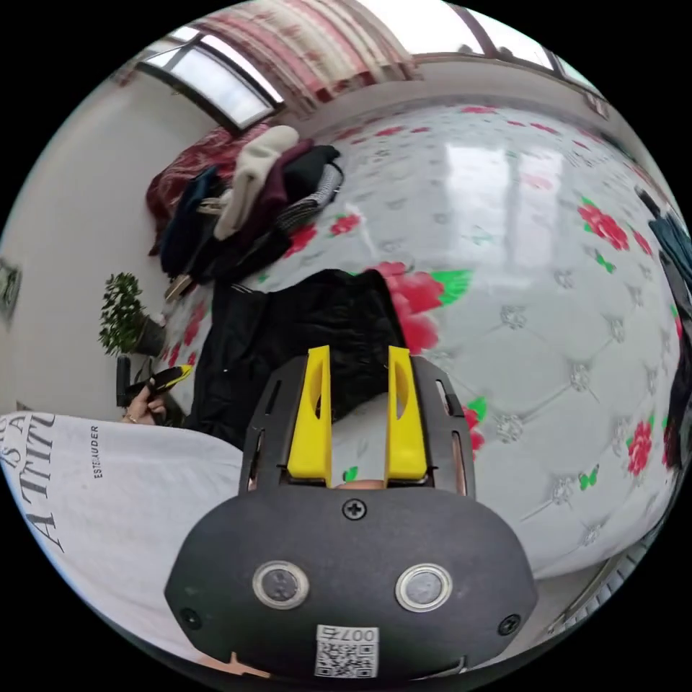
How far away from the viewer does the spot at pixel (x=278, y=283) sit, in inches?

The spot at pixel (x=278, y=283) lies at roughly 15.9 in from the camera.

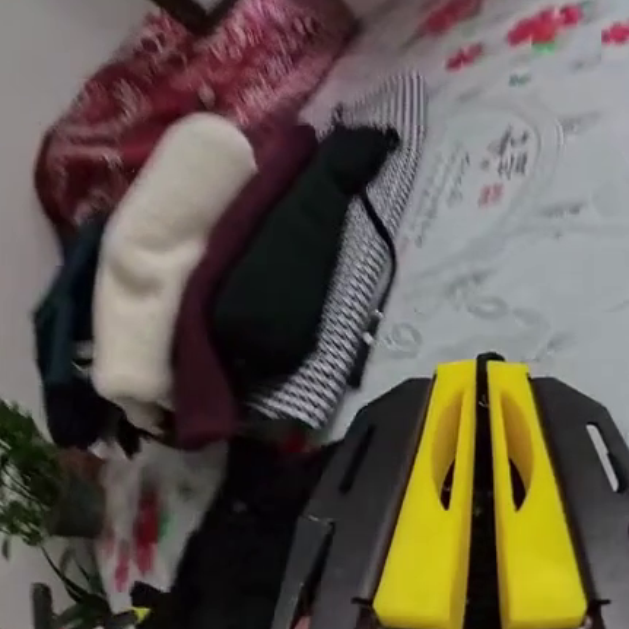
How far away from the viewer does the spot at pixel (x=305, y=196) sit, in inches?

The spot at pixel (x=305, y=196) lies at roughly 17.3 in from the camera.

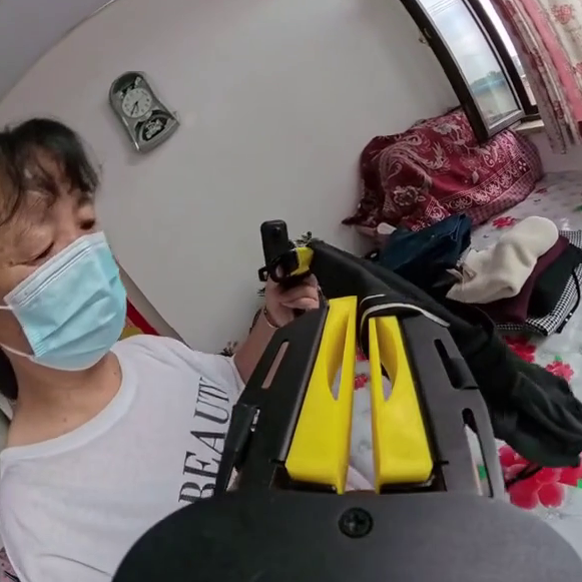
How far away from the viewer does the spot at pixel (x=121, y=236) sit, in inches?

The spot at pixel (x=121, y=236) lies at roughly 52.1 in from the camera.

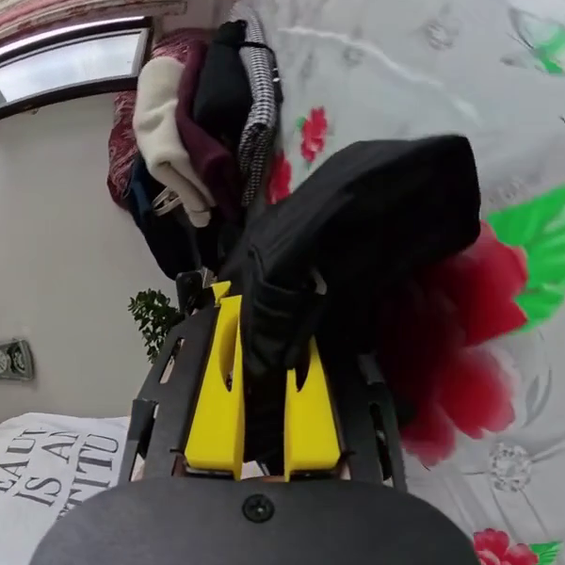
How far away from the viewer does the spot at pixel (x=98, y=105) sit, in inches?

The spot at pixel (x=98, y=105) lies at roughly 48.1 in from the camera.

